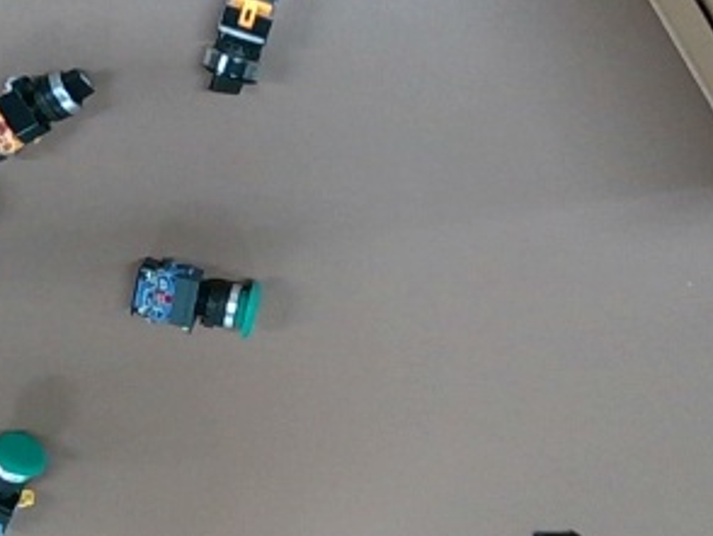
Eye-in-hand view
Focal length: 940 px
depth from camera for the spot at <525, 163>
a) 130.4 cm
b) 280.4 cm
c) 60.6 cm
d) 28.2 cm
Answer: c)
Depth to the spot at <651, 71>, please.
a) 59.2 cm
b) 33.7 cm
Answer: a)
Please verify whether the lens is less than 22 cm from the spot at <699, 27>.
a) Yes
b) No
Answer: b)
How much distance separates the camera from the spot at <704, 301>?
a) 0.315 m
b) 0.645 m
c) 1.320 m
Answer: b)
